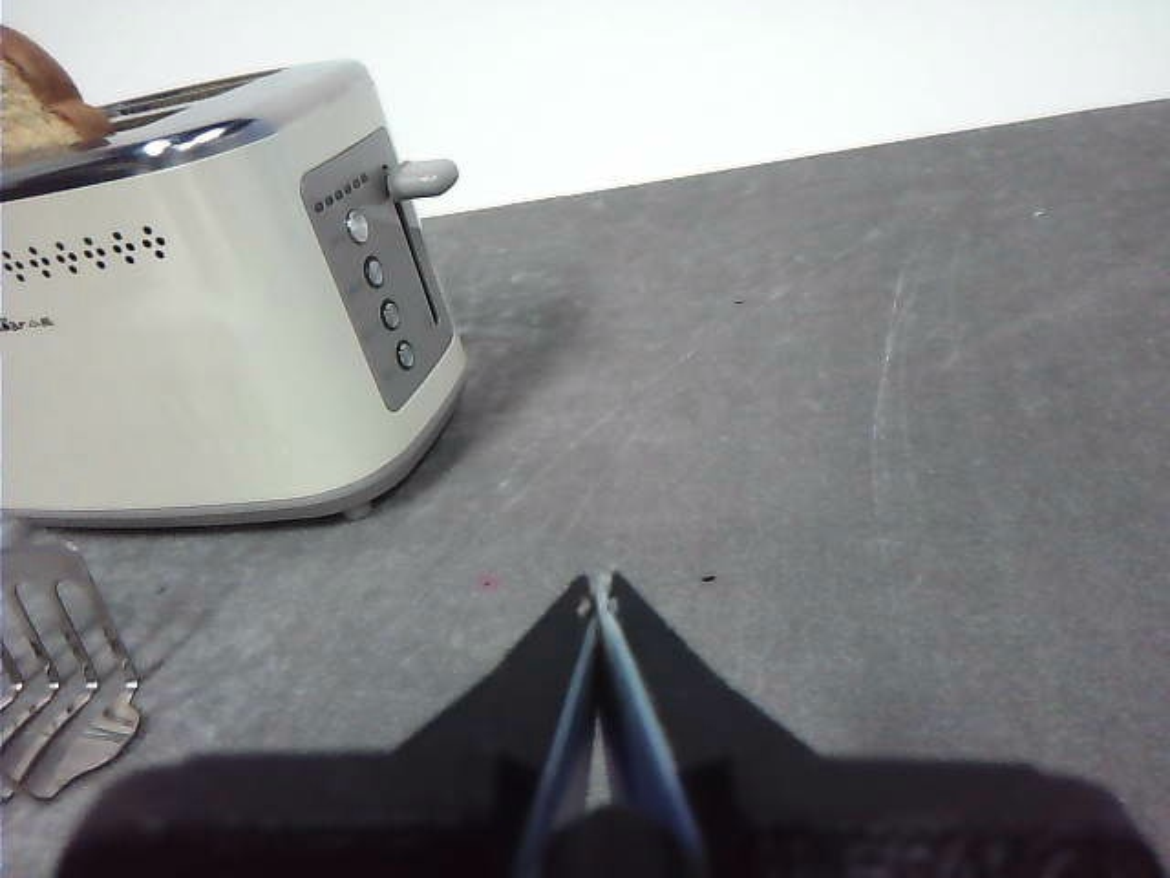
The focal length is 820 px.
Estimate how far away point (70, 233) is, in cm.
31.2
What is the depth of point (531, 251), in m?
0.668
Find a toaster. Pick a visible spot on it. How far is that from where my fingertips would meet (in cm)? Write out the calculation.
Where the fingertips would meet: at (606, 634), depth ≈ 12.3 cm
Toaster: at (200, 331), depth ≈ 32.8 cm
Ahead = object depth - fingertip depth = 32.8 - 12.3 = 20.5 cm
Right of the fingertips ≈ -15.9 cm
Down from the fingertips ≈ -7.1 cm
Total distance = √(ahead² + right² + down²) = √(20.5² + (-15.9)² + (-7.1)²) = 26.9 cm
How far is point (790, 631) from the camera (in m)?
0.281
